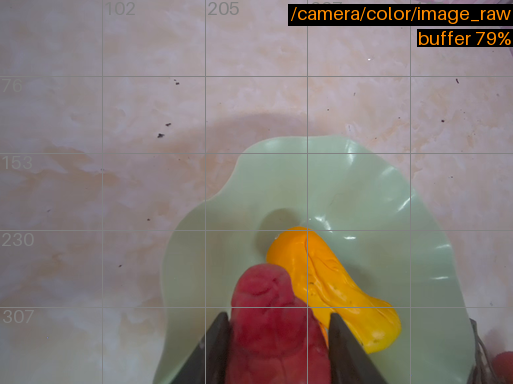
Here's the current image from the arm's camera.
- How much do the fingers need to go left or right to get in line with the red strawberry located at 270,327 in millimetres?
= left: 2
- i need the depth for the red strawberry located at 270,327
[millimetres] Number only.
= 77
